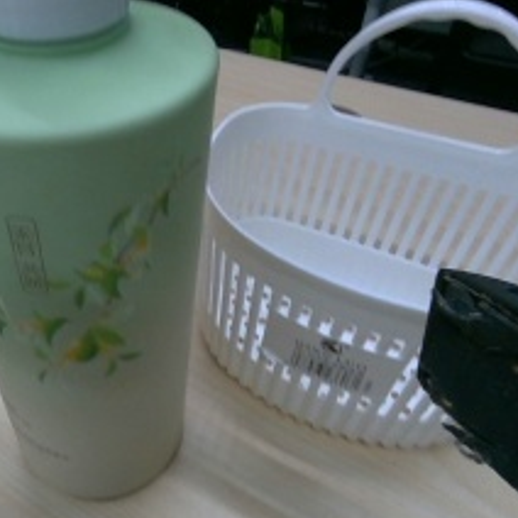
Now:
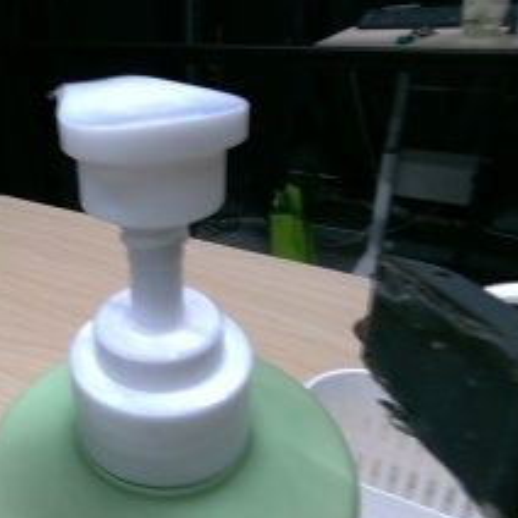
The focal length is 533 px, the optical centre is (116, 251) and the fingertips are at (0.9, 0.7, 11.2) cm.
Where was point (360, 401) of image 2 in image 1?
[286, 137]
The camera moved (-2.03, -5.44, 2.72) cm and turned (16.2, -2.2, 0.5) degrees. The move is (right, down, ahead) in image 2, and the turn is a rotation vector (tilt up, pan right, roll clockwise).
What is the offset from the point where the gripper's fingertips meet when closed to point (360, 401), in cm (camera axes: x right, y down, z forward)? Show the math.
Same point in image 1: (286, 137)
Lens distortion: small
Without the rotation = (286, 137) rotated by (-16.2, 2.2, -0.5) degrees = (305, 287)
Parallax in y = 287 − 401 = -114 px
Pixels from centre = 287 − 251 = 36 px
Depth = (focal length × move down − pixels from centre × move ahead) ÷ parallax = (533 × (-5.44) − 36 × 2.72) ÷ (-114) = (-2899.52 − 97.92) ÷ (-114) = -2997.44 ÷ (-114) = 26.3 cm
Right of the camera = (x − centre x) × depth ÷ focal length = (360 − 116) × 26.3 ÷ 533 = 12.0 cm
Down from the camera = (y − centre y) × depth ÷ focal length = (401 − 251) × 26.3 ÷ 533 = 7.4 cm
From the fingertips = (right, down, depth) − fingertips = (12.0, 7.4, 26.3) − (0.9, 0.7, 11.2) = (11.1, 6.7, 15.1) cm
Would the fingertips close on that exact spot? no
